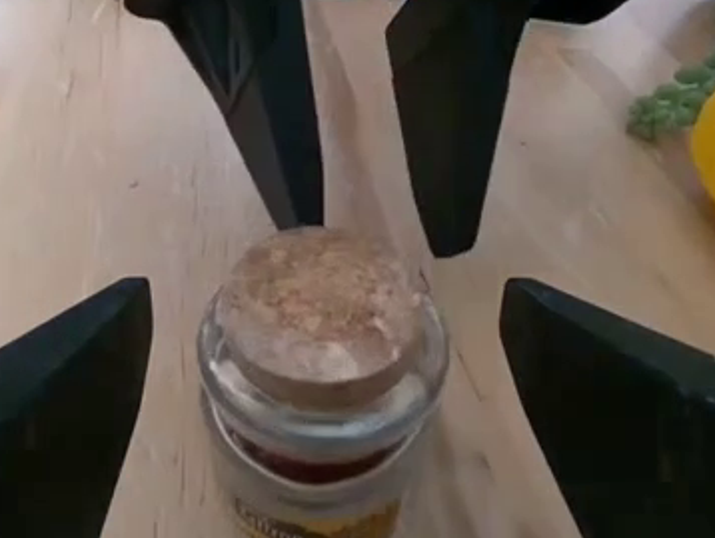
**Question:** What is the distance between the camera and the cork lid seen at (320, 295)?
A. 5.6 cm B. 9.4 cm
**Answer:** B

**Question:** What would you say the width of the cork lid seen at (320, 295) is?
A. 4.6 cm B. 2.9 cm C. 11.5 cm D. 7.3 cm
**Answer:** B

